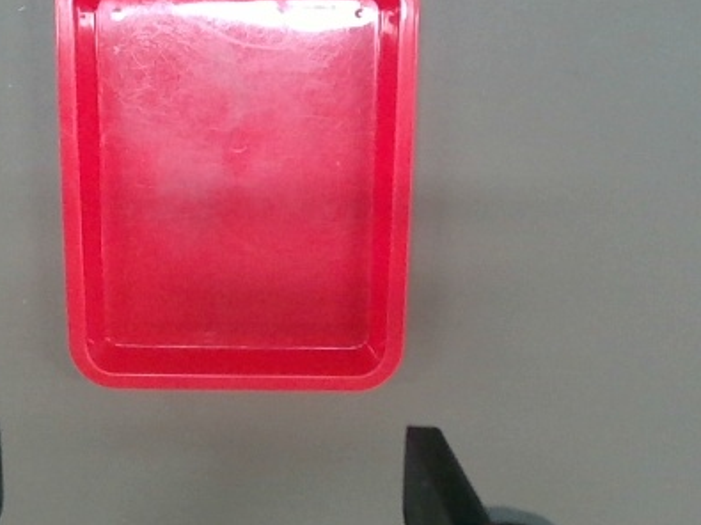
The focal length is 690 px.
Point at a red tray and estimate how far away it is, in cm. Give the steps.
Location: (240, 89)
Edge pixels: (63, 173), (410, 173)
Size in the image = 410 − 63 = 347 px
Physical size ≈ 26.3 cm
Distance = focal length × physical size / size in the image = 690 × 26.3 / 347 = 52.3 cm
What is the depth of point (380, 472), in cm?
59.0
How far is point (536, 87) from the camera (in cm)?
53.3
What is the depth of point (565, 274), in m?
0.558
